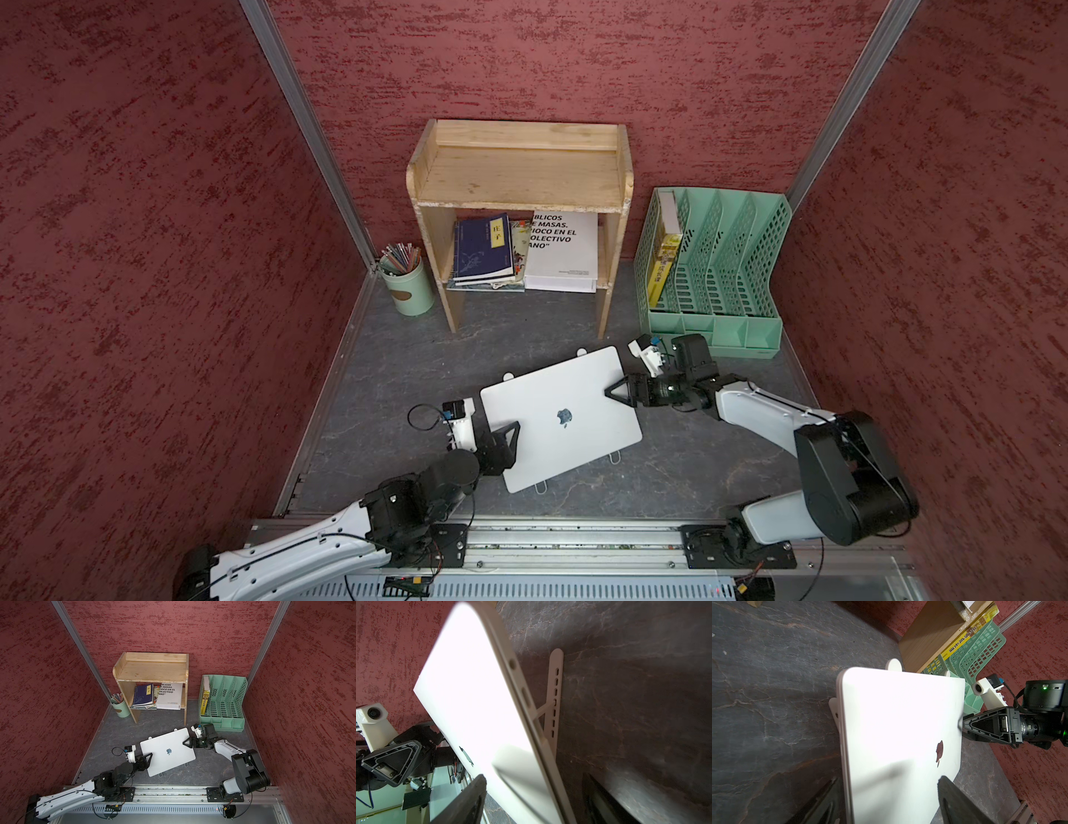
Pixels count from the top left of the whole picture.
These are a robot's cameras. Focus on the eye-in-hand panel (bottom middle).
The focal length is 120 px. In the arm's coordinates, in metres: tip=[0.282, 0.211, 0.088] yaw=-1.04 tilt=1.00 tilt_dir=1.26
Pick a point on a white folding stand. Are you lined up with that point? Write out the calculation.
White folding stand: pixel (554, 701)
Where the gripper would land, going straight down: (579, 767)
Error right in the image ~ -0.028 m
Error up in the image ~ 0.080 m
Image right, in the arm's axes = (cos(yaw), sin(yaw)) = (cos(-1.04), sin(-1.04)) = (0.506, -0.862)
Image up, in the arm's axes = (-sin(yaw), cos(yaw)) = (0.862, 0.506)
Move = error right * image right + error up * image up = -0.028 * (0.506, -0.862) + 0.080 * (0.862, 0.506) = (0.055, 0.065) m
New position = tip + move = (0.282, 0.211) + (0.055, 0.065) = (0.337, 0.276) m
Length of the move = sqrt(0.055**2 + 0.065**2) = 0.085 m
Lined up (within 0.02 m)? 0.085 >= 0.02, so no
